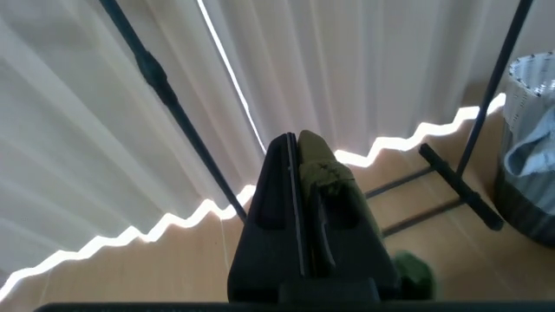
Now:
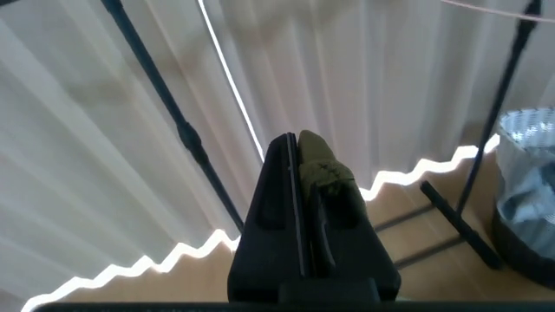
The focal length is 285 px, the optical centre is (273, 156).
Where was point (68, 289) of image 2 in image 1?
[53, 262]
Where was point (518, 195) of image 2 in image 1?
[527, 144]
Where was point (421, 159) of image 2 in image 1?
[422, 123]
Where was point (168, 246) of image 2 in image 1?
[156, 216]
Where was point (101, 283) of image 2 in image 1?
[88, 255]
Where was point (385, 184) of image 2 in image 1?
[383, 150]
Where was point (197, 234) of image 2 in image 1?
[185, 205]
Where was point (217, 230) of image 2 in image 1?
[206, 200]
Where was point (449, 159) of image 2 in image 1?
[450, 121]
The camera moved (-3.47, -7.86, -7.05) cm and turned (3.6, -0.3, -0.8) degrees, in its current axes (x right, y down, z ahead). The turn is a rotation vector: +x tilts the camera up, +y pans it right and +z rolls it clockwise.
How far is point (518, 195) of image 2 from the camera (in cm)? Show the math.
Same point in image 1: (527, 144)
Lens distortion: small
Without the rotation = (527, 144) rotated by (-3.6, 0.3, 0.8) degrees = (530, 165)
Parallax in y = 165 - 195 = -30 px
Pixels from centre = 165 - 156 = 9 px
Depth = (focal length × move down - pixels from centre × move ahead) / parallax = (285 × (-7.86) - 9 × (-7.05)) / (-30) = (-2240.1 - (-63.45)) / (-30) = -2176.65 / (-30) = 72.6 cm
